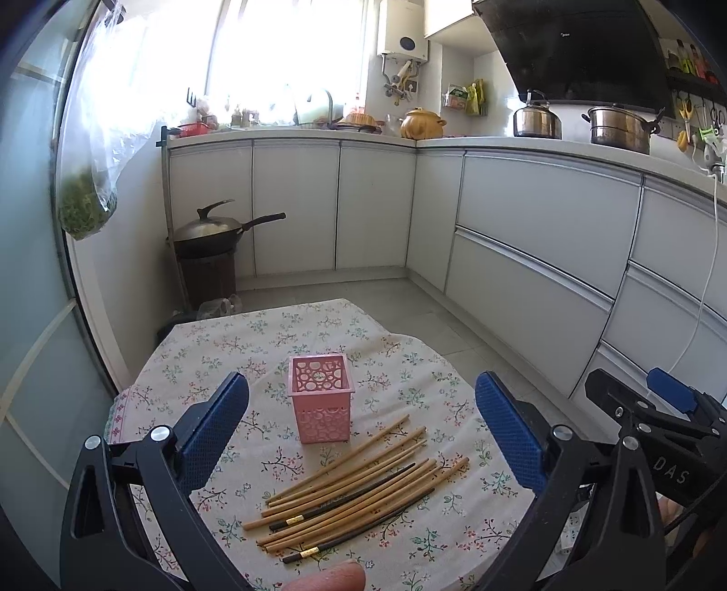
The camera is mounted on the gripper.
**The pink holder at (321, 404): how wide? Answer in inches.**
2.8 inches

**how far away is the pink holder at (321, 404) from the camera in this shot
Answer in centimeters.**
31.3 centimeters

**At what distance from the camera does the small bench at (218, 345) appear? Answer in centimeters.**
51.1 centimeters

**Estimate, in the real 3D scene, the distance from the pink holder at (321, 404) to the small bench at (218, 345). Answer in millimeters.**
317 millimeters

